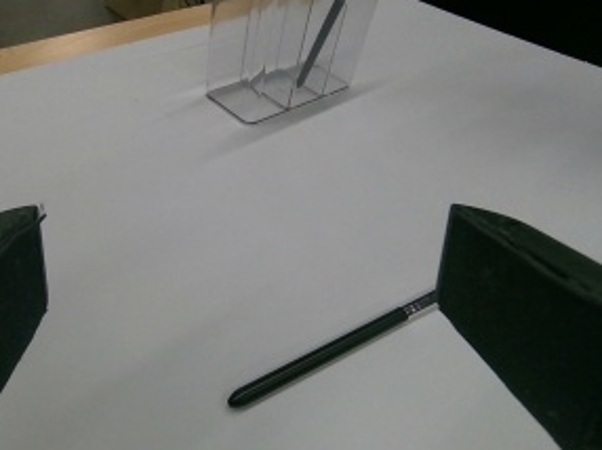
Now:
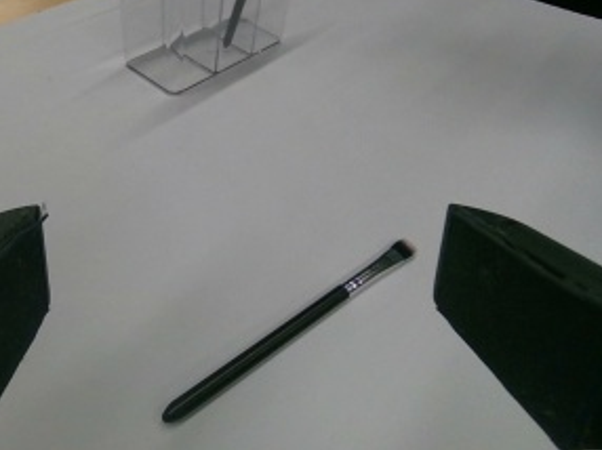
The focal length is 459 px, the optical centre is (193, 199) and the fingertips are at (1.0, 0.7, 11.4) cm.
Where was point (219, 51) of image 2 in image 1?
[293, 90]
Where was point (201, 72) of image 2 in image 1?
[274, 107]
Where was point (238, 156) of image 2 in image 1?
[306, 183]
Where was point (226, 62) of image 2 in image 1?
[298, 100]
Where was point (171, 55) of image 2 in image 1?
[249, 90]
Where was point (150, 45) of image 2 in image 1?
[230, 79]
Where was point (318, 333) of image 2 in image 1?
[377, 347]
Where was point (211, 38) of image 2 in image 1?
[285, 79]
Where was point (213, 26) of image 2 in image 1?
[288, 67]
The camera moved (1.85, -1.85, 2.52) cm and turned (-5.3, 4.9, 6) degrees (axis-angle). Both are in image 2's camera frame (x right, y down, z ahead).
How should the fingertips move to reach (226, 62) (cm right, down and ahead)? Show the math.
In image 1: (298, 100)
Lens distortion: small
Corrected for the turn = (298, 100) rotated by (5.3, -4.9, -6) degrees = (246, 48)
Shift in x = 246 - 226 = 20 px
Pixels from centre = 246 - 193 = 53 px
Depth = (focal length × move right - pixels from centre × move ahead) / shift = (459 × 1.85 - 53 × 2.52) / 20 = (849.15 - 133.56) / 20 = 715.59 / 20 = 35.8 cm
Right of the camera = (x - centre x) × depth / focal length = (226 - 193) × 35.8 / 459 = 2.6 cm
Down from the camera = (y - centre y) × depth / focal length = (62 - 199) × 35.8 / 459 = -10.7 cm
From the fingertips = (right, down, depth) - fingertips = (2.6, -10.7, 35.8) - (1.0, 0.7, 11.4) = (1.6, -11.4, 24.4) cm
Between the fingers? no
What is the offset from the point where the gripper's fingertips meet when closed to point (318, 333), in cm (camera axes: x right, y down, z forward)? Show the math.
In image 1: (377, 347)
Lens distortion: small
Corrected for the turn = (377, 347) rotated by (5.3, -4.9, -6) degrees = (341, 281)
Shift in y = 281 - 333 = -52 px
Pixels from centre = 281 - 199 = 82 px
Depth = (focal length × move down - pixels from centre × move ahead) / shift = (459 × (-1.85) - 82 × 2.52) / (-52) = (-849.15 - 206.64) / (-52) = -1055.79 / (-52) = 20.3 cm
Right of the camera = (x - centre x) × depth / focal length = (318 - 193) × 20.3 / 459 = 5.5 cm
Down from the camera = (y - centre y) × depth / focal length = (333 - 199) × 20.3 / 459 = 5.9 cm
From the fingertips = (right, down, depth) - fingertips = (5.5, 5.9, 20.3) - (1.0, 0.7, 11.4) = (4.5, 5.2, 8.9) cm
Between the fingers? no
